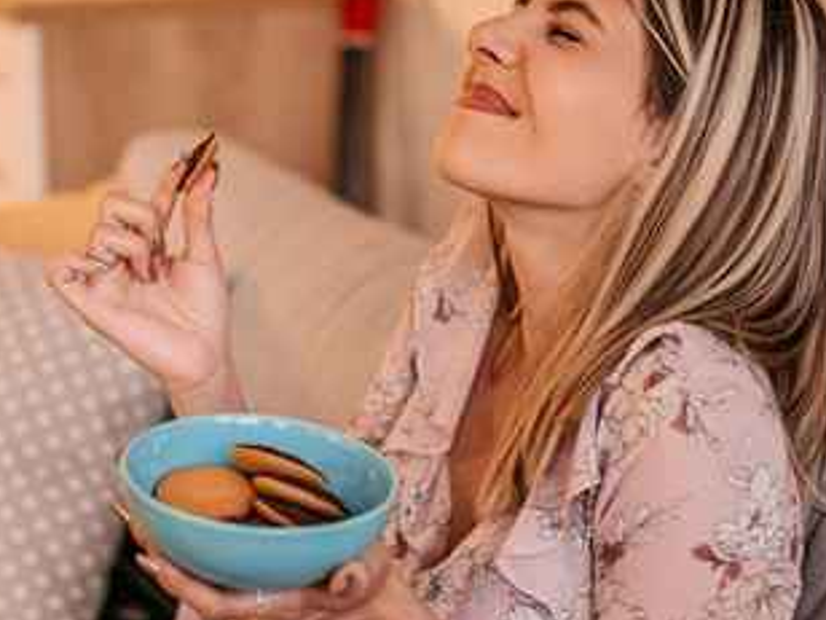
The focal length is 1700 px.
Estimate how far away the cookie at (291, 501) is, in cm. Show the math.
Edges: (252, 487), (345, 511)
Real size ≈ 5.3 cm
Apparent size = sqrt((345 - 252)^2 + (511 - 487)^2) = 96 px
Depth = focal length * real size / apparent size = 1700 * 5.3 / 96 = 93.9 cm
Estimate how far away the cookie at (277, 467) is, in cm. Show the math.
Edges: (230, 456), (323, 476)
Real size ≈ 5.5 cm
Apparent size = sqrt((323 - 230)^2 + (476 - 456)^2) = 95 px
Depth = focal length * real size / apparent size = 1700 * 5.5 / 95 = 98.4 cm
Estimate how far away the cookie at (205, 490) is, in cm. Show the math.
Edges: (157, 481), (255, 503)
Real size ≈ 5.6 cm
Apparent size = sqrt((255 - 157)^2 + (503 - 481)^2) = 100 px
Depth = focal length * real size / apparent size = 1700 * 5.6 / 100 = 95.2 cm
